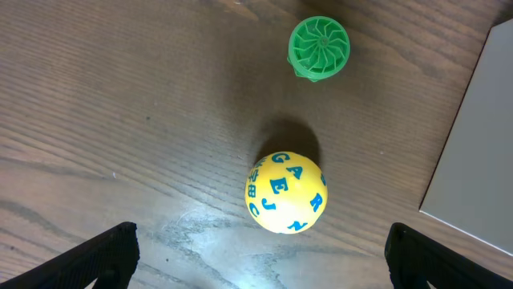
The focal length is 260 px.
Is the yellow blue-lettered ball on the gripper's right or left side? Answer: right
